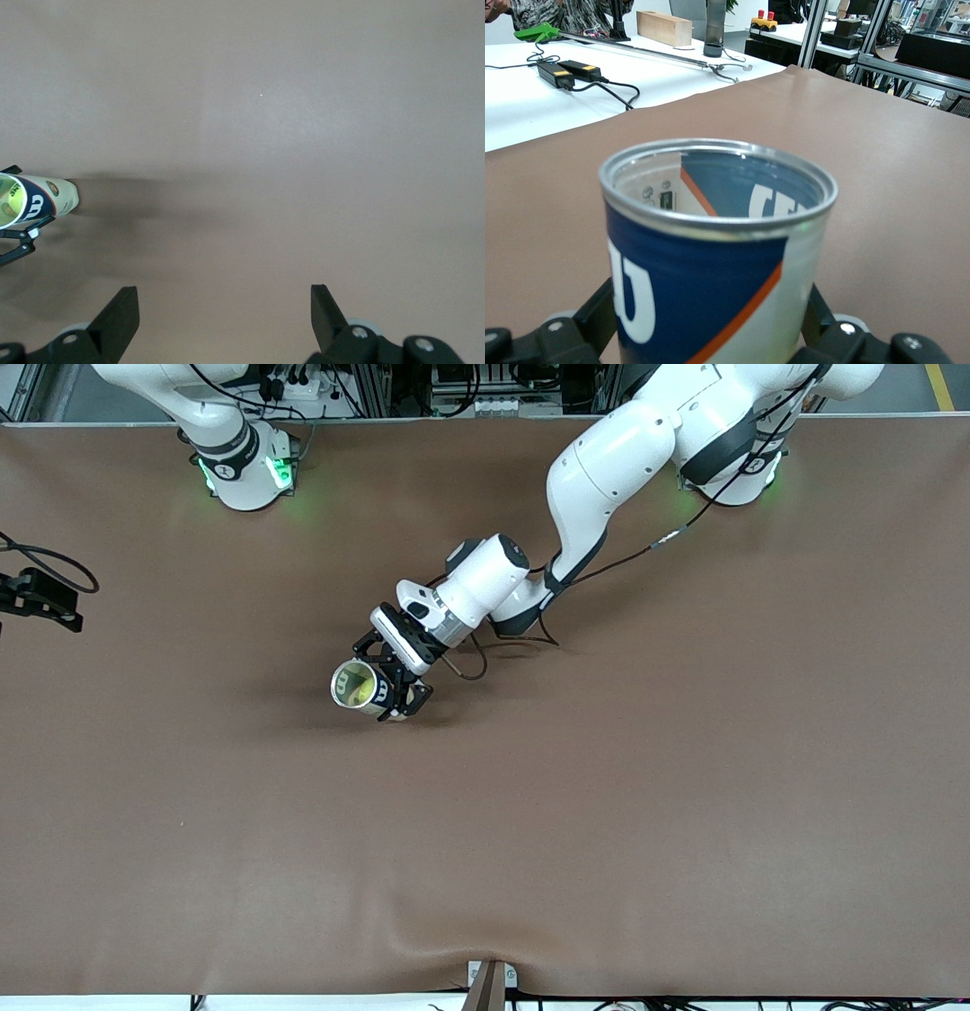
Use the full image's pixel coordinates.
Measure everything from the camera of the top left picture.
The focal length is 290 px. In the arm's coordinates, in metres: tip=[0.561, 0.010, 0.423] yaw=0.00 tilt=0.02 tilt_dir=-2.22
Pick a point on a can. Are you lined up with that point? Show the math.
Can: at (35, 200)
Spot straight below the gripper: (239, 185)
Gap right in the image ≈ -0.286 m
Gap up in the image ≈ 0.006 m, after correcting for the viewing angle (in raw pixels, the point is below the landing spot)
Image right, in the arm's axes = (cos(yaw), sin(yaw)) = (cos(0.00), sin(0.00)) = (1.000, 0.000)
Image up, in the arm's axes = (-sin(yaw), cos(yaw)) = (0.000, 1.000)
Move = gap right × image right + gap up × image up = -0.286 × (1.000, 0.000) + 0.006 × (0.000, 1.000) = (-0.286, 0.006) m
Target = tip + move = (0.561, 0.010) + (-0.286, 0.006) = (0.275, 0.016) m
Length of the move = √((-0.286)² + 0.006²) = 0.286 m
Lined up (within 0.02 m)? 0.286 ≥ 0.02, so no
